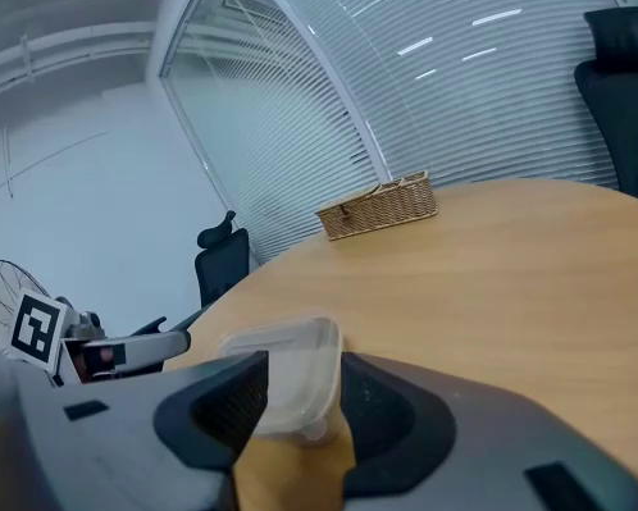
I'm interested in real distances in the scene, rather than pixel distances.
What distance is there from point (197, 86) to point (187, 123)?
1.091 feet

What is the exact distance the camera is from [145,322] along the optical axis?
1.011 m

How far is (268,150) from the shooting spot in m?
0.904

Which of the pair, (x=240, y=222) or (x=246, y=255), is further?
(x=240, y=222)

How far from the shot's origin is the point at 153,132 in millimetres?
1066

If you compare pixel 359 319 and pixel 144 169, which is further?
pixel 144 169

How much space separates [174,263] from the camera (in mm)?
1169

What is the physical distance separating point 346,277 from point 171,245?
137.2 cm

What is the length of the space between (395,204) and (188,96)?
156.8cm

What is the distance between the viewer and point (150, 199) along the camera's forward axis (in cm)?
107.9

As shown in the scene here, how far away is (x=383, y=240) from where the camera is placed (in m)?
0.422

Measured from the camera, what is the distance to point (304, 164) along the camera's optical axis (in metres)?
0.847

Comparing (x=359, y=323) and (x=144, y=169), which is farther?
(x=144, y=169)

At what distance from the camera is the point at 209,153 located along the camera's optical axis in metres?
1.159

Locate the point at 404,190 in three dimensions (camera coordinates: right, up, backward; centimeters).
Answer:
(19.5, 14.7, -41.4)

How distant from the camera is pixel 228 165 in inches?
44.18

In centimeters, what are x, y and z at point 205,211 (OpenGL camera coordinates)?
(-84.9, 33.2, -129.5)

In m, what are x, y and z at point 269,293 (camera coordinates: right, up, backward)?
(-0.113, -0.089, -0.432)

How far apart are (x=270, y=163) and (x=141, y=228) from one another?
1045mm

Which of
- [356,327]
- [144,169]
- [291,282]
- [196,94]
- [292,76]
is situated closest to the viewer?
[356,327]

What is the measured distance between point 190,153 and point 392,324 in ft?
5.663

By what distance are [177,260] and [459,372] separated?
154.2 centimetres

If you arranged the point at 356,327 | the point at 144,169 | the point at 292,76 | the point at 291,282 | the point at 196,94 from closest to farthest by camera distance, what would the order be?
the point at 356,327, the point at 291,282, the point at 292,76, the point at 196,94, the point at 144,169
